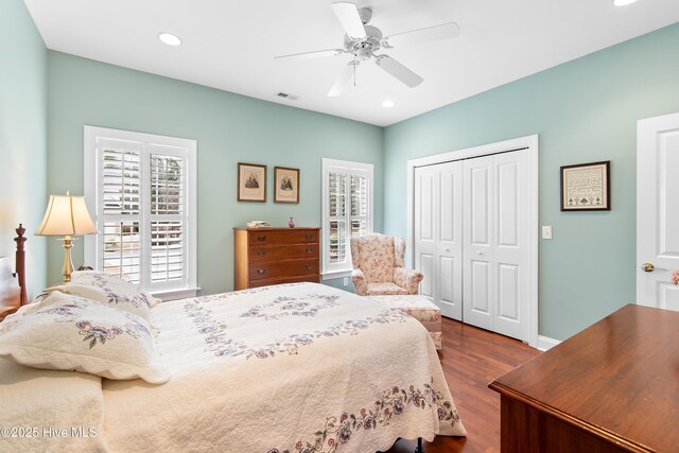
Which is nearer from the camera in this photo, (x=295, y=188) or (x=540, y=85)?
(x=540, y=85)

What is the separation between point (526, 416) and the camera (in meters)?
0.82

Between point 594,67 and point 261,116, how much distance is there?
3433mm

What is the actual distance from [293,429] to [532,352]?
281 cm

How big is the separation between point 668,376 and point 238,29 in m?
3.06

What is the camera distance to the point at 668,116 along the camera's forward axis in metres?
2.37

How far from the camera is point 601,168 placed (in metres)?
2.72

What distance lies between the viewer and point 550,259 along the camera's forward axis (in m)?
3.09

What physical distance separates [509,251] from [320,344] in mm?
2792

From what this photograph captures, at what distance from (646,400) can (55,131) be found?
4047mm

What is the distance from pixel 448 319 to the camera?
4.06 metres

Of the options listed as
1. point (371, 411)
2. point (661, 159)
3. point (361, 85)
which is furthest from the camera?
point (361, 85)

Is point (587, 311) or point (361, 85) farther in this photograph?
point (361, 85)

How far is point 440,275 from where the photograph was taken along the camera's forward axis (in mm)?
4164

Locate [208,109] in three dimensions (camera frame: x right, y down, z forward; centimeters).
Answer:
(-148, -131, 348)

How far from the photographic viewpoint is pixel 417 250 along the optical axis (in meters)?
4.49

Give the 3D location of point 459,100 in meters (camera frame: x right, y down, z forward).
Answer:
(1.51, -1.58, 3.86)

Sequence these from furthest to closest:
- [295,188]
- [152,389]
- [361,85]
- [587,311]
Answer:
[295,188], [361,85], [587,311], [152,389]

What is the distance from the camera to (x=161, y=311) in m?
1.95

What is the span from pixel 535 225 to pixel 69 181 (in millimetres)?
4500

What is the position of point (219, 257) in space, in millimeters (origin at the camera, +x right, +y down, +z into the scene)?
(-1391, 356, 3568)

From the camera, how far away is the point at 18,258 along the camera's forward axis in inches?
69.9
